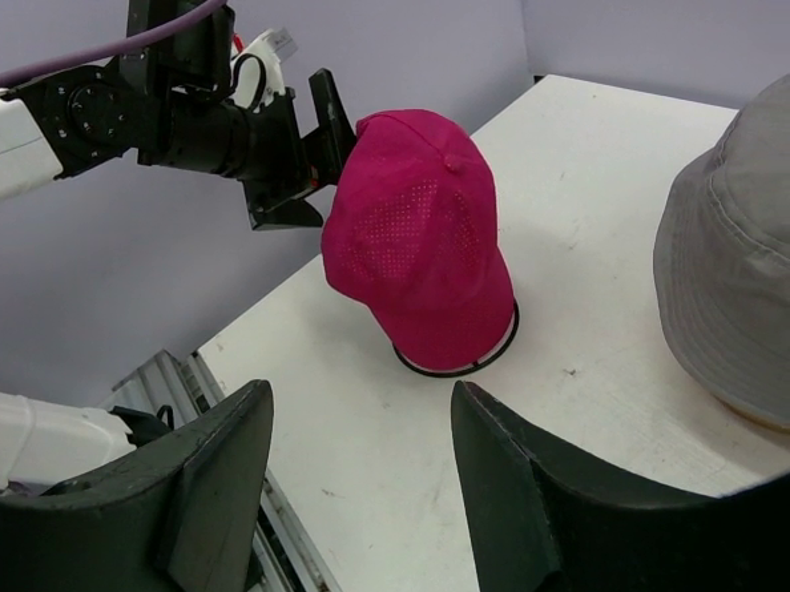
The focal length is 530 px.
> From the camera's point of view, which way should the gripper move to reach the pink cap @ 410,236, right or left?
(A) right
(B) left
(A)
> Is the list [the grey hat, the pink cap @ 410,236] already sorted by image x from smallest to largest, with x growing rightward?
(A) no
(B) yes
(A)
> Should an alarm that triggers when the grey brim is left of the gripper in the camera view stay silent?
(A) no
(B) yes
(B)
